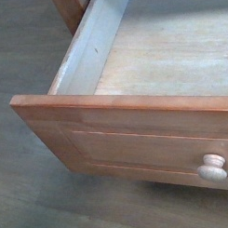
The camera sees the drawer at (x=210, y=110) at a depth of 27.3 cm.
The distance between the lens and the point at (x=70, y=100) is 32.6 cm.
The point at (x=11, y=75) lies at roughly 106.8 cm from the camera.
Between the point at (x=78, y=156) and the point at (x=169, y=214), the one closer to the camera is the point at (x=78, y=156).
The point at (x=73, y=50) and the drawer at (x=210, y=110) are 20.5 cm apart.
